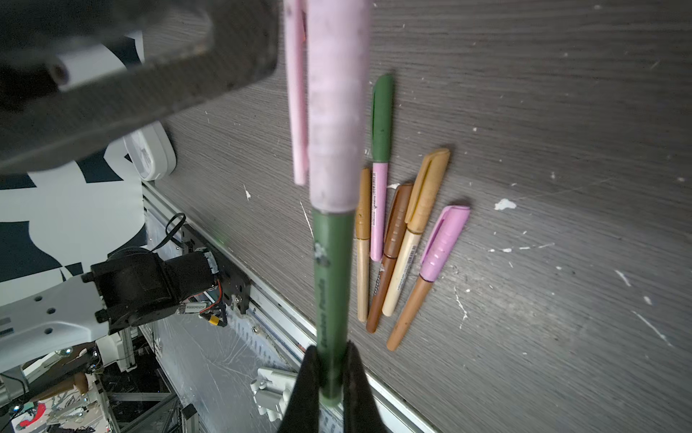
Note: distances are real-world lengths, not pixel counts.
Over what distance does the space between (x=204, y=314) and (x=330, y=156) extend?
394 millimetres

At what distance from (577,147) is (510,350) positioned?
5.05 inches

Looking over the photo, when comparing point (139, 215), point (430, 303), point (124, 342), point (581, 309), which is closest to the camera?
point (581, 309)

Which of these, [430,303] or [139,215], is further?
[139,215]

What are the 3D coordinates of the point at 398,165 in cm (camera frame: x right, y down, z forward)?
(5.3, -3.9, 19.2)

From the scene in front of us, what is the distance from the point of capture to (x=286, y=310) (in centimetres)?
31.8

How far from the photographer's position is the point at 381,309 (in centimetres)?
22.0

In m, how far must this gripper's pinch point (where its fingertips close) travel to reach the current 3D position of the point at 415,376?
0.169

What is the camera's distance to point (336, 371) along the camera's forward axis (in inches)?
3.35

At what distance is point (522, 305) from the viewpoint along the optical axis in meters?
0.159

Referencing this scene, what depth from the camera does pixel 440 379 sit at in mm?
204

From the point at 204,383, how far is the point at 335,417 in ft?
1.359

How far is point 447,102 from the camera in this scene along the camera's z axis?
0.164 metres

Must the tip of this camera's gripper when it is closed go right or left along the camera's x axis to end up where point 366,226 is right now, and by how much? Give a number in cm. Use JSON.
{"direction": "right", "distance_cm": 3.1}

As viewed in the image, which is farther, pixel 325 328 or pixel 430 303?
pixel 430 303

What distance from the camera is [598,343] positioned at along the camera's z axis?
0.141 metres

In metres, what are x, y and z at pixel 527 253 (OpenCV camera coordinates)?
(0.124, 0.021, 0.153)

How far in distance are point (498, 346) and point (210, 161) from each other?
1.292ft

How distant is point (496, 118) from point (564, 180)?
0.164ft

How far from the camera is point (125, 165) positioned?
0.529m

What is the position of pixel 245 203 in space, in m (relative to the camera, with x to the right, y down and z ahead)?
(-0.117, -0.019, 0.330)

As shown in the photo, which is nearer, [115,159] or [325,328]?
[325,328]

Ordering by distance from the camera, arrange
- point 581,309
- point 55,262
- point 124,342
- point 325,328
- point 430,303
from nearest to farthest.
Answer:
point 325,328, point 581,309, point 430,303, point 55,262, point 124,342

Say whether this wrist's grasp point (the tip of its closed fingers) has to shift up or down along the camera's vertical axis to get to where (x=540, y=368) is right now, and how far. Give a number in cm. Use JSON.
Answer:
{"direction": "down", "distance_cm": 4.2}

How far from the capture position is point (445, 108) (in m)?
0.165

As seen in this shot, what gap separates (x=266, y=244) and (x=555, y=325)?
28.4 cm

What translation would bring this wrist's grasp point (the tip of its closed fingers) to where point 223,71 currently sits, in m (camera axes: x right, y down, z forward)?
(-0.023, -0.081, -0.040)
